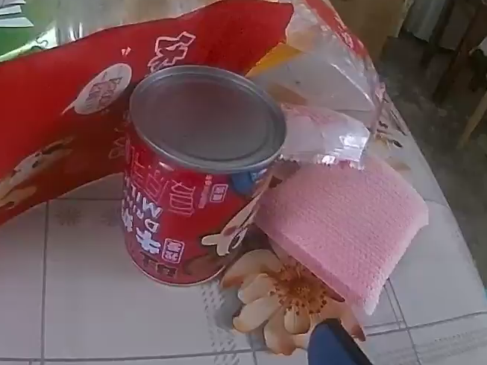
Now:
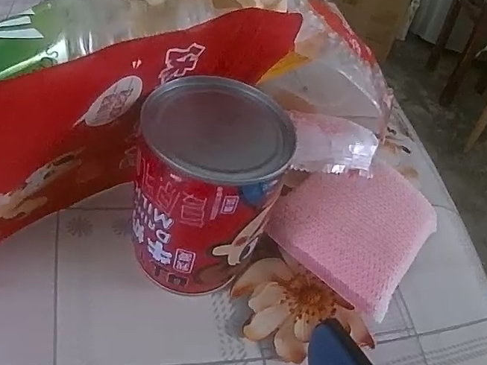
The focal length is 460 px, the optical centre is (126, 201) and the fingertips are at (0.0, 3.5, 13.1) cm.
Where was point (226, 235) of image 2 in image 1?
[216, 225]
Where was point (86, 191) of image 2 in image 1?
[76, 180]
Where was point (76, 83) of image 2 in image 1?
[65, 70]
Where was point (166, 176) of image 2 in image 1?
[155, 164]
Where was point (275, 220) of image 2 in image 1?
[265, 211]
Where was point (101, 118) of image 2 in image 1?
[90, 106]
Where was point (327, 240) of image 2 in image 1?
[318, 231]
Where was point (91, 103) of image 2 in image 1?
[80, 90]
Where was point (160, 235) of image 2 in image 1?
[149, 224]
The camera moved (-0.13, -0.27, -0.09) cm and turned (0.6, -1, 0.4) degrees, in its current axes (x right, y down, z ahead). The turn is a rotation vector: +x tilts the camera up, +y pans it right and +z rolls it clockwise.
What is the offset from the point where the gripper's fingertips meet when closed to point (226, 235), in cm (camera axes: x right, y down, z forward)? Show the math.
Same point in image 1: (216, 225)
Lens distortion: small
With the camera's turn undone = (216, 225) rotated by (-0.6, 1, -0.4) degrees = (225, 229)
Shift in y = 229 - 235 = -6 px, too small to triangulate
Depth by eye ~ 18.3 cm
Right of the camera = (x - centre x) * depth / focal length = (226 - 126) * 18.3 / 460 = 4.0 cm
Down from the camera = (y - centre y) * depth / focal length = (235 - 201) * 18.3 / 460 = 1.4 cm
Offset = (right, down, depth) - fingertips = (4.0, 1.4, 18.3) - (0.0, 3.5, 13.1) = (4.0, -2.1, 5.2) cm
Between the fingers? no
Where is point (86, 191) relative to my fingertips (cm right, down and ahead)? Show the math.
Same point in image 1: (76, 180)
Lens distortion: small
With the camera's turn undone = (76, 180) rotated by (-0.6, 1, -0.4) degrees = (84, 185)
Shift in y = 185 - 191 = -6 px, too small to triangulate
Depth by eye ~ 25.3 cm
Right of the camera = (x - centre x) * depth / focal length = (86 - 126) * 25.3 / 460 = -2.2 cm
Down from the camera = (y - centre y) * depth / focal length = (191 - 201) * 25.3 / 460 = -0.6 cm
Offset = (right, down, depth) - fingertips = (-2.2, -0.6, 25.3) - (0.0, 3.5, 13.1) = (-2.2, -4.1, 12.2) cm
Between the fingers? no
